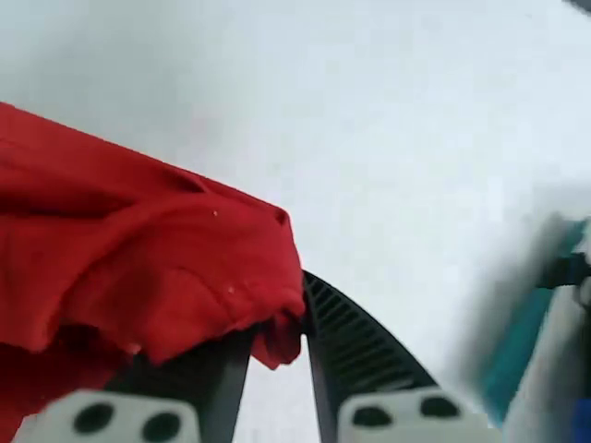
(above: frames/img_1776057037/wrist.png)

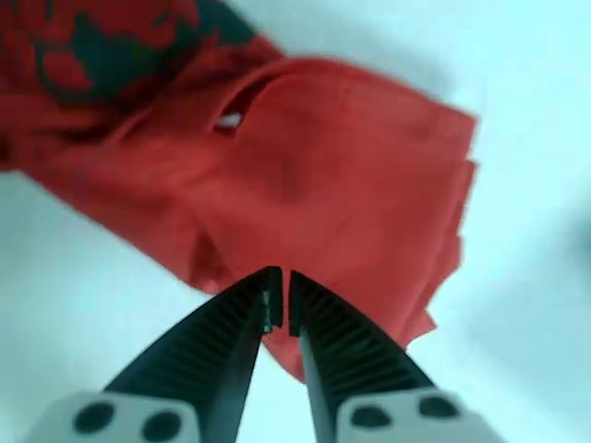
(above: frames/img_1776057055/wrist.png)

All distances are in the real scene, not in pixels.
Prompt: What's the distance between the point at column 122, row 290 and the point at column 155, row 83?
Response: about 3.7 inches

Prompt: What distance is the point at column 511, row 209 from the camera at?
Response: about 7.1 inches

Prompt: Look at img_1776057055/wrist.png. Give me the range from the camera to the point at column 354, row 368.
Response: about 3.5 inches

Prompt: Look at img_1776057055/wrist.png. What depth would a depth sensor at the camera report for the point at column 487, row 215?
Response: about 7.1 inches

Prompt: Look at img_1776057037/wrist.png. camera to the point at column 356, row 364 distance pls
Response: about 3.7 inches

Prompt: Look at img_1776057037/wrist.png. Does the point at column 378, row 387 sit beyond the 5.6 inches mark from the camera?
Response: no

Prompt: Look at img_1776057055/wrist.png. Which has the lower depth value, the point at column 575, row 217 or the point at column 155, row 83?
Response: the point at column 155, row 83

